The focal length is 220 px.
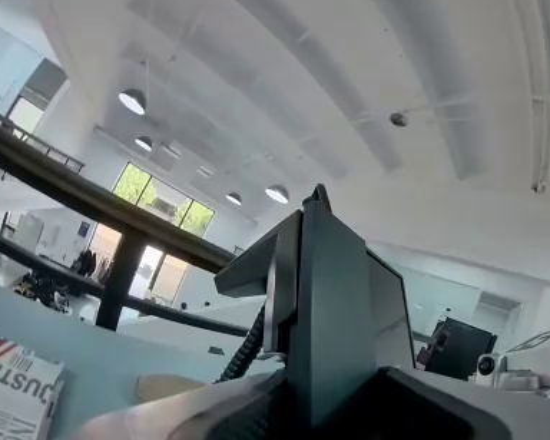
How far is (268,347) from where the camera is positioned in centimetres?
7.7

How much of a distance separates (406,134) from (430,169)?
0.840 metres

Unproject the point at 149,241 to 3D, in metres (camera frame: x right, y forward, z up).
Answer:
(-0.330, 0.564, -0.045)

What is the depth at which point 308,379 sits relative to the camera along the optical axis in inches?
2.40

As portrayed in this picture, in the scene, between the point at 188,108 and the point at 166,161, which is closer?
the point at 188,108

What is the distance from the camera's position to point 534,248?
5.024 feet

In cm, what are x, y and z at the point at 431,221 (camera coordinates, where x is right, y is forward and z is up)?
(247.6, 291.3, 7.6)

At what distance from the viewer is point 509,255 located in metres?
1.778

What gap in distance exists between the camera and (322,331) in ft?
0.235

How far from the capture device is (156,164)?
642.3cm

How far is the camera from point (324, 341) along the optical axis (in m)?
0.070

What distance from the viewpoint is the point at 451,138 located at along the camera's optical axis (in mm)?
2447

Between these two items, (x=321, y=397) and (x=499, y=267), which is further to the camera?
(x=499, y=267)

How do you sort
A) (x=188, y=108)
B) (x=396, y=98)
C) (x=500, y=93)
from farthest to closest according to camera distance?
1. (x=188, y=108)
2. (x=396, y=98)
3. (x=500, y=93)

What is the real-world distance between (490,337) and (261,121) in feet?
16.362

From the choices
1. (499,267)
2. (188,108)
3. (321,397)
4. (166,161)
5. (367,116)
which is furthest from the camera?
(166,161)

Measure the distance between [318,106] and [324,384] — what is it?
166.37 inches

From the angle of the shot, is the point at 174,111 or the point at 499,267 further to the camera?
the point at 174,111

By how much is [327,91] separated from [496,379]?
381.5cm

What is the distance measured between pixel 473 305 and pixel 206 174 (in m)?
7.537

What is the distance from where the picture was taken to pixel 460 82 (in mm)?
1857

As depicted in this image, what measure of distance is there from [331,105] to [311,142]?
41.83 inches

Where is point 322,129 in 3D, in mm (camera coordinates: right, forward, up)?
(845, 4077, 1753)
